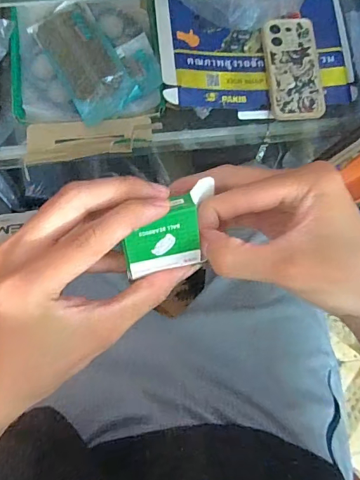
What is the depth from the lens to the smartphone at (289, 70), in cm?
63.0
